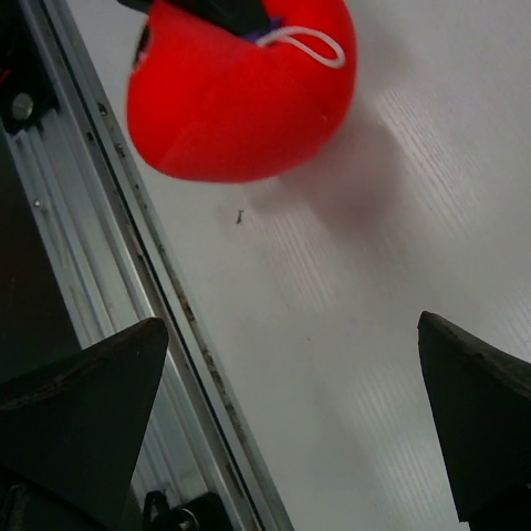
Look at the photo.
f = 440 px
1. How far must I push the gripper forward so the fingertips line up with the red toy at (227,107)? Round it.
9 cm
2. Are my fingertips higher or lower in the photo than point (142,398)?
higher
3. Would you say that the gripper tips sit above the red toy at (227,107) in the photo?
no
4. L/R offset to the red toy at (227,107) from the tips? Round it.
left: 3 cm
